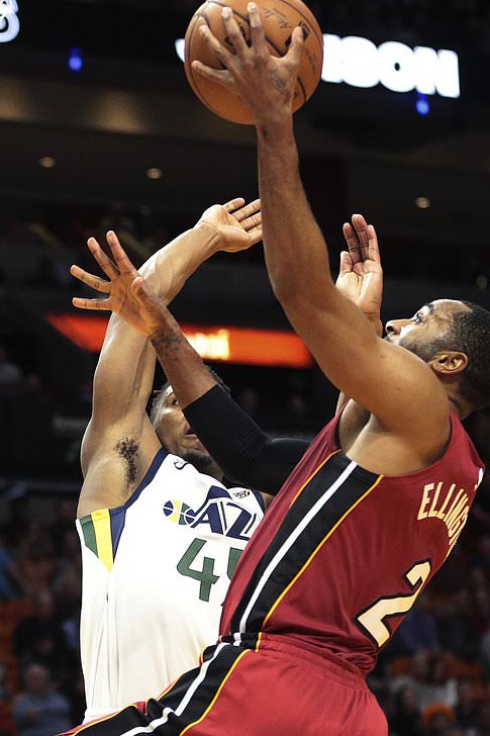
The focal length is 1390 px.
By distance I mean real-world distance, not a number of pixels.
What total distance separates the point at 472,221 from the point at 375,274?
19.7m

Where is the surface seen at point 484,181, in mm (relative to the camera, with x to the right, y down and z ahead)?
(3746, -2916, 21741)

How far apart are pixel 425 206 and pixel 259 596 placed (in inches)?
791

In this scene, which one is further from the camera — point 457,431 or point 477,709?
point 477,709

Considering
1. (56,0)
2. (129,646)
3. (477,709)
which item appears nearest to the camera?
(129,646)

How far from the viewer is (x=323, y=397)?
18.8 m

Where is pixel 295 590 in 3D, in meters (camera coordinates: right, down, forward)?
(0.12, 0.54, 3.32)

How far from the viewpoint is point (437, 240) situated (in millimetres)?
23636

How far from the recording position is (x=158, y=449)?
442 cm

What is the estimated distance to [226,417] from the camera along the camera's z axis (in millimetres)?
3827

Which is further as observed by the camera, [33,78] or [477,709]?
[33,78]

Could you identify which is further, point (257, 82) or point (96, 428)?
point (96, 428)

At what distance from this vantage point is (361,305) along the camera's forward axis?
422 cm

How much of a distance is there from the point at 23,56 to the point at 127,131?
324 centimetres

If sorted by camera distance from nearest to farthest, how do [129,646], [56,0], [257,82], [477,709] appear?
[257,82], [129,646], [477,709], [56,0]

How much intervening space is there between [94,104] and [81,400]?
443 centimetres

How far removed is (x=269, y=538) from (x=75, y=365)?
14.6 m

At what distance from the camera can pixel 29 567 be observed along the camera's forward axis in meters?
13.2

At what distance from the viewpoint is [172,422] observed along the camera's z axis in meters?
4.74

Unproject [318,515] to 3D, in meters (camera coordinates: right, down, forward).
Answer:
(0.18, 0.36, 3.35)

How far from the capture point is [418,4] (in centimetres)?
1792

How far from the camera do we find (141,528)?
13.8ft

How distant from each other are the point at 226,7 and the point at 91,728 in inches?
70.2
